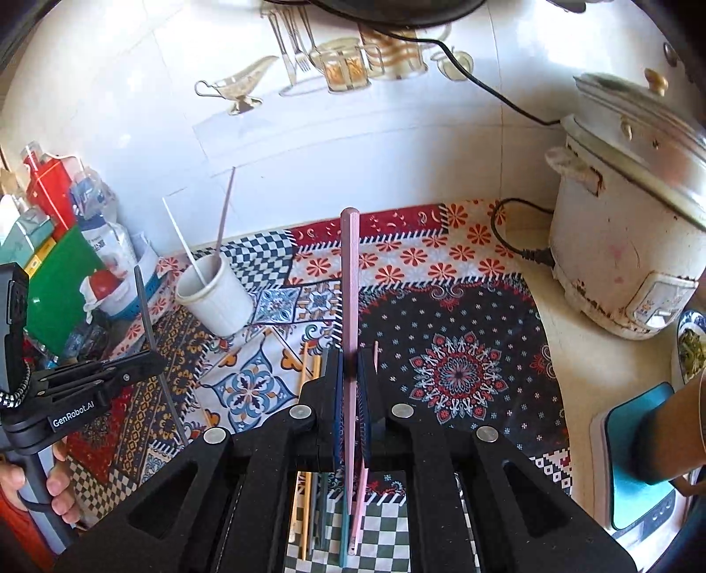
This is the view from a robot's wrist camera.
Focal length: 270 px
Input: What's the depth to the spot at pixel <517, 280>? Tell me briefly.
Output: Somewhere near 0.313 m.
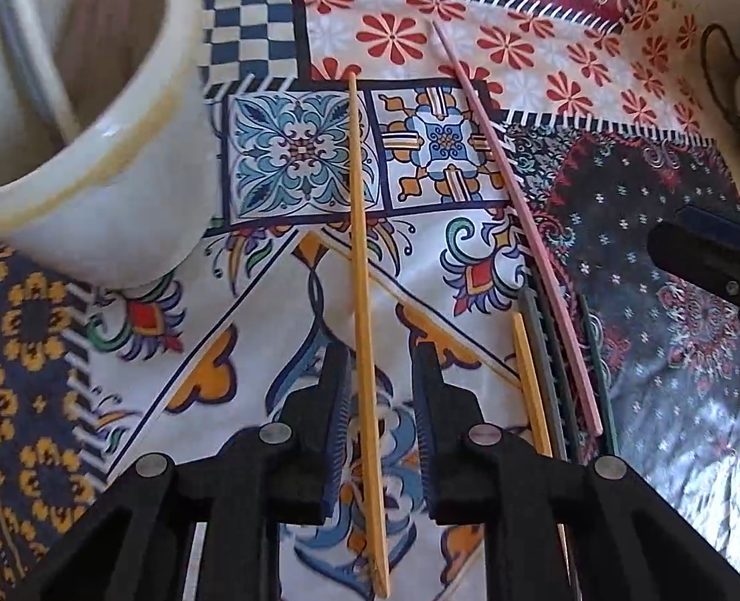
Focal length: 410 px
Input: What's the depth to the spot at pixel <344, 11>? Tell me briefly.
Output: Somewhere near 0.186 m.
